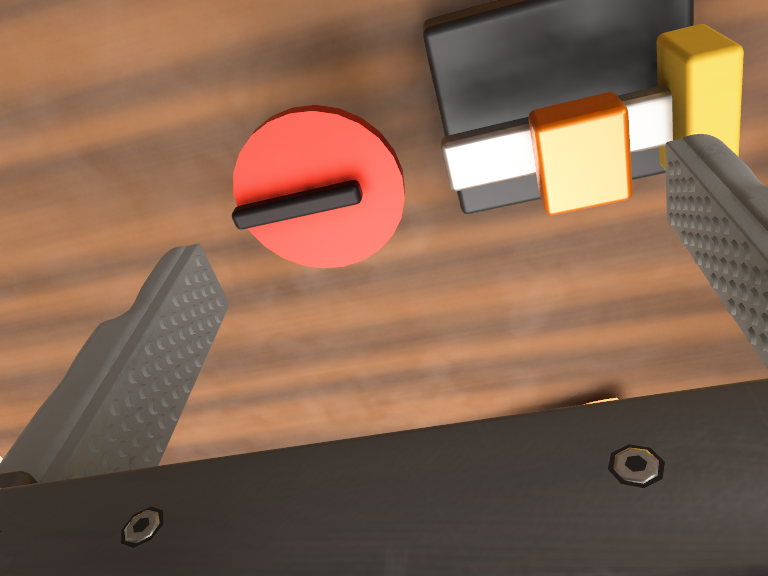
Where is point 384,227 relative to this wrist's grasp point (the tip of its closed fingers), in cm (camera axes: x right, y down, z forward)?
(-1.0, -1.5, 14.6)

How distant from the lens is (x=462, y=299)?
1.317 feet

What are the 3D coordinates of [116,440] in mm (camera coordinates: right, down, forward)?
(-48, 27, 112)

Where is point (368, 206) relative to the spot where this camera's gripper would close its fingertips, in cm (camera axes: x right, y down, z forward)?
(-1.7, -2.4, 14.0)

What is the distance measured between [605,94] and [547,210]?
5.0 centimetres

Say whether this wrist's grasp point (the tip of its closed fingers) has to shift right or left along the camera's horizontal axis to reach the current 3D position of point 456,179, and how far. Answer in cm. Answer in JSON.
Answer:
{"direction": "right", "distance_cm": 2.2}

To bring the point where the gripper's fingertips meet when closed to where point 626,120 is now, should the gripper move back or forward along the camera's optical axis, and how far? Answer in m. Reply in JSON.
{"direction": "forward", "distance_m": 0.082}

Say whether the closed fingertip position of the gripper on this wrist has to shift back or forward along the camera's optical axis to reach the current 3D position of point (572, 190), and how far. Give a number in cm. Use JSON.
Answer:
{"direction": "forward", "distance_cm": 9.8}

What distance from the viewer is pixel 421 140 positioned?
343 mm

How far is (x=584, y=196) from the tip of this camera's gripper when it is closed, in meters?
0.124

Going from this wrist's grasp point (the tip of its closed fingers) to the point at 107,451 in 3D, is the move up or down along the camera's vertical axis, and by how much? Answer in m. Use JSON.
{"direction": "down", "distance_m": 0.042}

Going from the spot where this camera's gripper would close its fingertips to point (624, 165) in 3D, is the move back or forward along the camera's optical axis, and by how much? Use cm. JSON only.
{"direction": "forward", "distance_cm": 9.1}

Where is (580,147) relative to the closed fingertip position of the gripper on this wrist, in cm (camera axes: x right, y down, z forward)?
(6.6, -4.0, 8.8)

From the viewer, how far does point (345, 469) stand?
0.215 feet

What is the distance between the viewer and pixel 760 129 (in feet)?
1.080

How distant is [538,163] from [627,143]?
0.034m

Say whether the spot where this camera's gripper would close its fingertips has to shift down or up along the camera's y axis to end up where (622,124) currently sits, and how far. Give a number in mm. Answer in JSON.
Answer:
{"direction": "up", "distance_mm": 47}

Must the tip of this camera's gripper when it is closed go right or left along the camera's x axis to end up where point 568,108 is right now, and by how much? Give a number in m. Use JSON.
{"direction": "right", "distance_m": 0.062}

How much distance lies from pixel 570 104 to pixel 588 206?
4.1 cm

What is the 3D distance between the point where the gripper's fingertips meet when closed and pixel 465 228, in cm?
22.5
